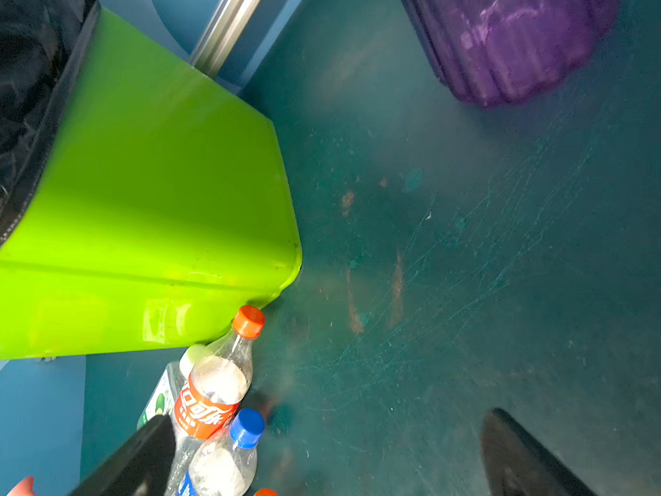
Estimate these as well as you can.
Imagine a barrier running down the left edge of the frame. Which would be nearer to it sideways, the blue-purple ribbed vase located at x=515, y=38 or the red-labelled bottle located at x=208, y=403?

the red-labelled bottle

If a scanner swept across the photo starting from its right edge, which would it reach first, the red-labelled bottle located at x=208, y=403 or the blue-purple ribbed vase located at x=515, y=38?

the blue-purple ribbed vase

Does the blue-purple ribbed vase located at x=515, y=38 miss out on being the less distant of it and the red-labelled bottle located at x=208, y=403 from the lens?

no

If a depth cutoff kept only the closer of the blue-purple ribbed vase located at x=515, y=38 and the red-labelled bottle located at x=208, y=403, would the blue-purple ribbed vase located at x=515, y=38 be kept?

yes

